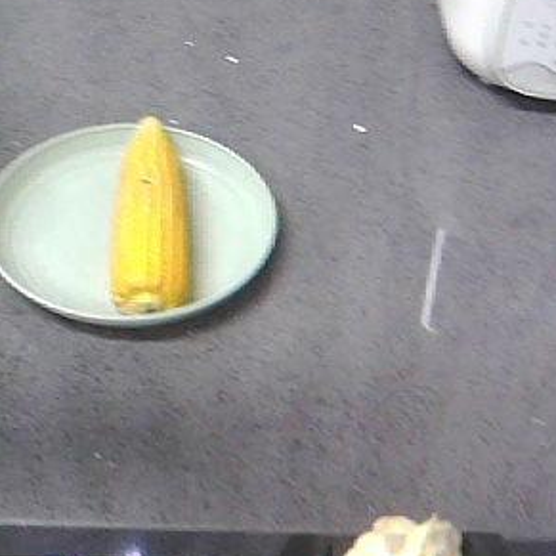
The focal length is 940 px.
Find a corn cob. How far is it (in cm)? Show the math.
Location: (151, 264)
Opposite edges: (115, 214), (186, 214)
Size in the image = 186 - 115 = 71 px
Physical size ≈ 4.7 cm
Depth = focal length × physical size / size in the image = 940 × 4.7 / 71 = 62.2 cm
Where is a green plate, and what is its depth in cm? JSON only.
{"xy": [48, 207], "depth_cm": 67.2}
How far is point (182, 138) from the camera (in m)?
0.724
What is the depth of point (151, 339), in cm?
62.6
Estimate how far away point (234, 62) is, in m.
0.830
